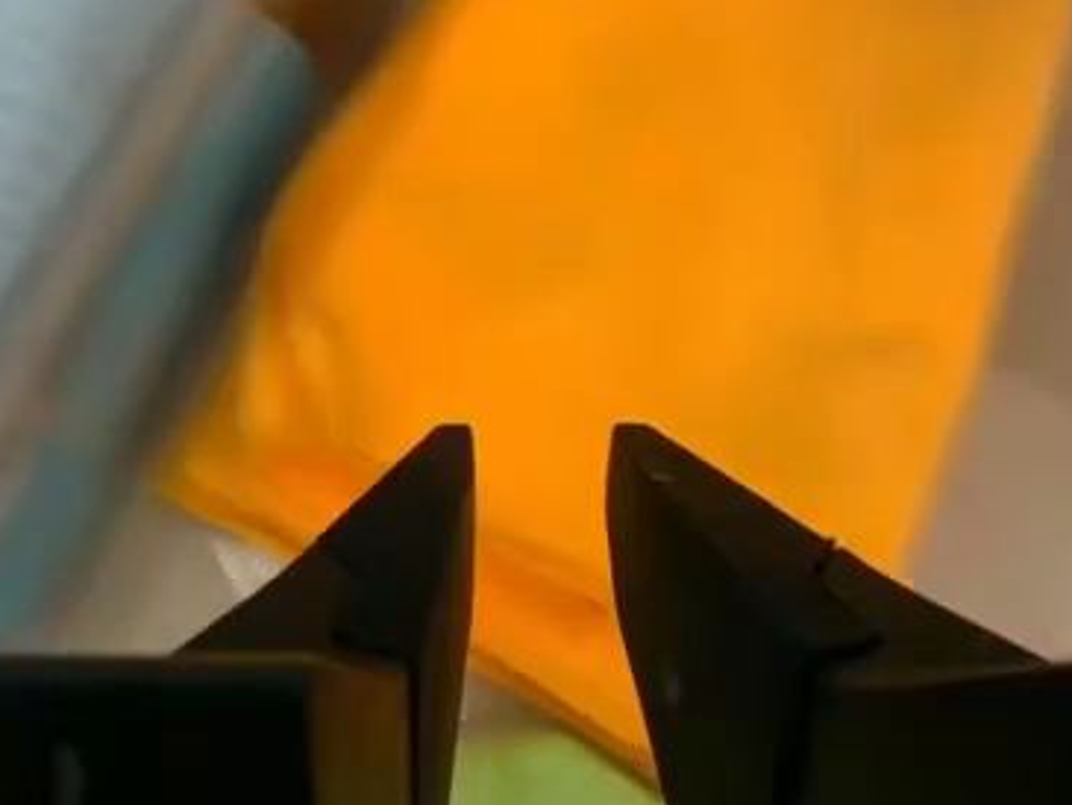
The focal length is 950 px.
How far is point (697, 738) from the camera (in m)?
0.077
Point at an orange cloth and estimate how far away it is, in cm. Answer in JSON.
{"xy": [656, 192], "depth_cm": 21.6}
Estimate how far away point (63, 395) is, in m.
0.171
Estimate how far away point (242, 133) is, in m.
0.201
